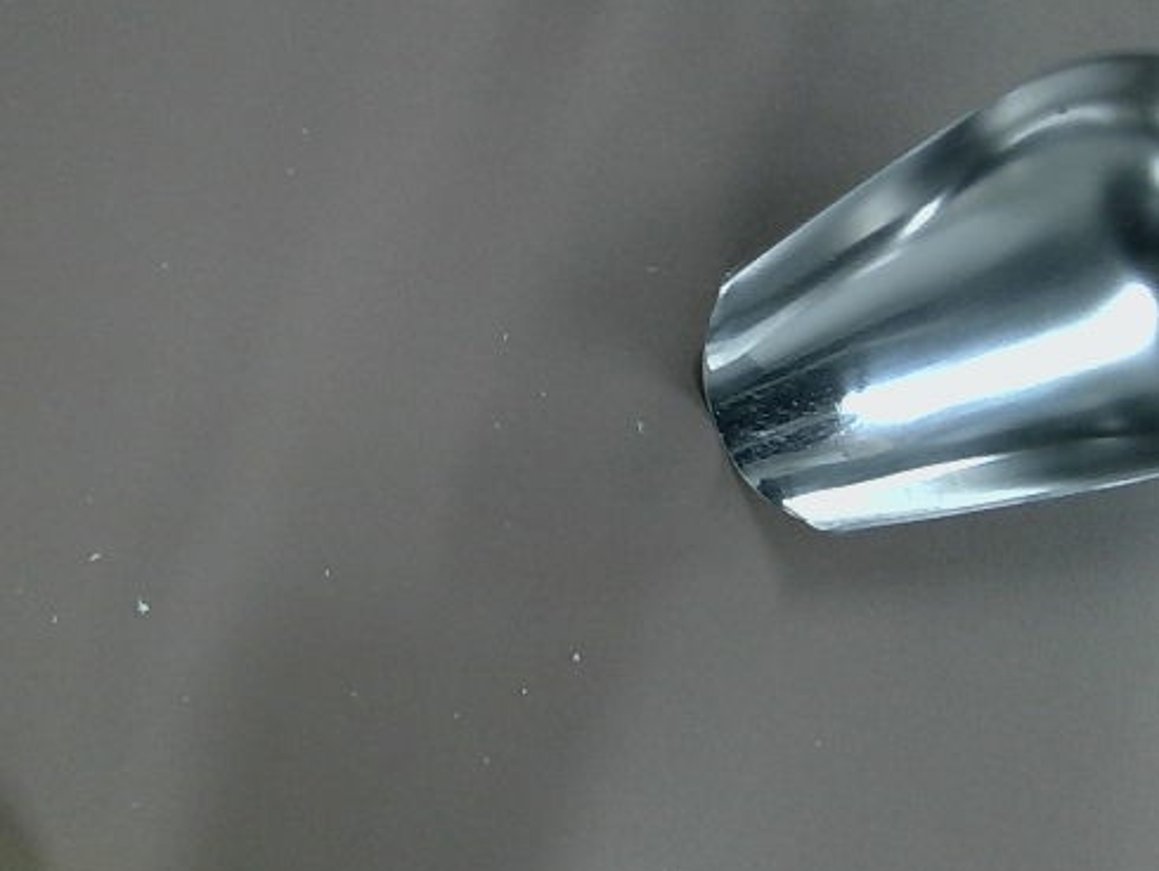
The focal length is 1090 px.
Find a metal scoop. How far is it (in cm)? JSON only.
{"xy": [1037, 311], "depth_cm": 26.9}
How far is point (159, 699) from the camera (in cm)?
29.6
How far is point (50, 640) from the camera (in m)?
0.30
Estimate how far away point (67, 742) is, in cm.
29.7
